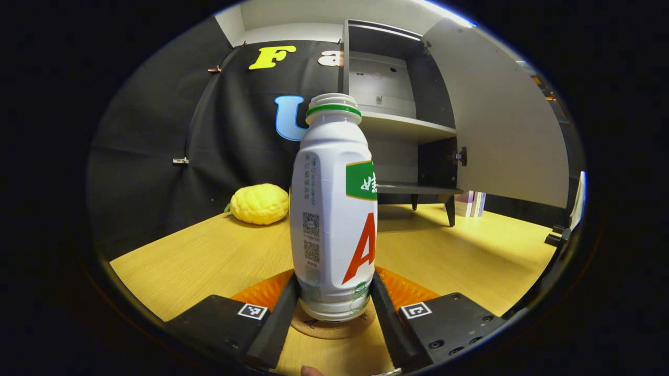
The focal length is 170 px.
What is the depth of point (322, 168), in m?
0.090
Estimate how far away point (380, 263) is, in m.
0.268
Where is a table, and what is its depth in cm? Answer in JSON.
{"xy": [209, 256], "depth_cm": 22.7}
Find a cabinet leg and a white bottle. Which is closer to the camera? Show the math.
Cabinet leg: at (450, 208), depth ≈ 41.3 cm
White bottle: at (334, 209), depth ≈ 8.9 cm
Depths: 8.9 < 41.3
Answer: white bottle
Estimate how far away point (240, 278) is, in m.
0.190
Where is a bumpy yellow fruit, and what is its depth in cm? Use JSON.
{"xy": [260, 203], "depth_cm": 40.8}
